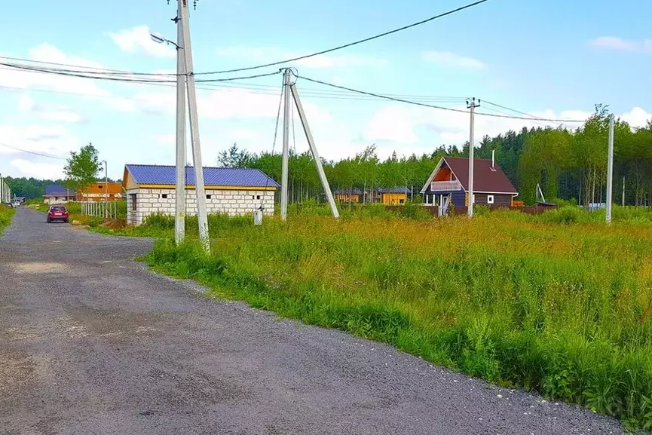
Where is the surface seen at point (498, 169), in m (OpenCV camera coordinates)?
(16.40, -4.57, 50.26)

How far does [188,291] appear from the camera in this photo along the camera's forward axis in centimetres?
988

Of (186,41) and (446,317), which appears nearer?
(446,317)

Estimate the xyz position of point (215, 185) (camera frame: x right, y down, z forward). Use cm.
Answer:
(-690, -197, 3368)

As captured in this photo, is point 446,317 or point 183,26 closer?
point 446,317

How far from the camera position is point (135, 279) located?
37.0 feet

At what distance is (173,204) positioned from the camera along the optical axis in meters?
32.8

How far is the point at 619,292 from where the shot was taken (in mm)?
7083

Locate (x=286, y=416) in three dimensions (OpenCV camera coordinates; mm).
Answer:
(-308, 1541, 4162)

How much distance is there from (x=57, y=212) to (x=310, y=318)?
4004 centimetres

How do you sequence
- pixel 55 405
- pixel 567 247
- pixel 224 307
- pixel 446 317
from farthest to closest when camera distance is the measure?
pixel 567 247, pixel 224 307, pixel 446 317, pixel 55 405

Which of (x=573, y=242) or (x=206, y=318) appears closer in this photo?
(x=206, y=318)

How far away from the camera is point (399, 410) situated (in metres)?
4.29

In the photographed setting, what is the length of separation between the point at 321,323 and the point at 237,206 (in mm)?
28031

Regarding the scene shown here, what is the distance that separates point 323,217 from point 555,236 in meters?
8.19

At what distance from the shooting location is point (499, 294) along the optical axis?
24.8 ft

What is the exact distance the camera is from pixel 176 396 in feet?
15.1

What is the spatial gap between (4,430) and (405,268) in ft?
21.9

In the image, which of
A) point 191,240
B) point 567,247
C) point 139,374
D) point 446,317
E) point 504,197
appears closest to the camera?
point 139,374

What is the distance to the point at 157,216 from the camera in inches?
1159

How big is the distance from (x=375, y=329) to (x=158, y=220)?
2433 cm

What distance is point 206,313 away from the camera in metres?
7.94

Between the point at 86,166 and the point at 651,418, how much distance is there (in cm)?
4846
